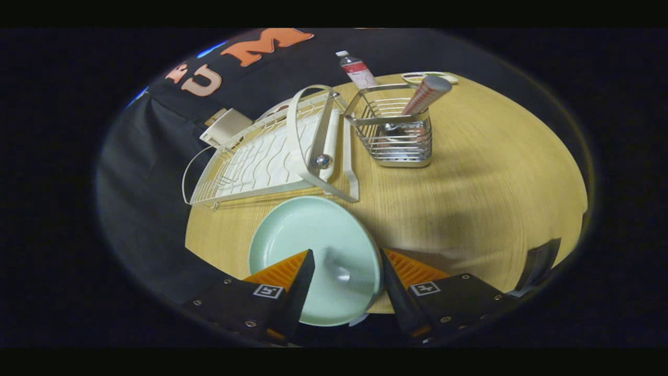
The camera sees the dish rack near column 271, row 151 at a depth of 37 centimetres.
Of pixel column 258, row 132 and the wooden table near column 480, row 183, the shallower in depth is the wooden table near column 480, row 183.
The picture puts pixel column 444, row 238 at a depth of 15 centimetres.
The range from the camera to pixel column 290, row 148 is 14 centimetres.
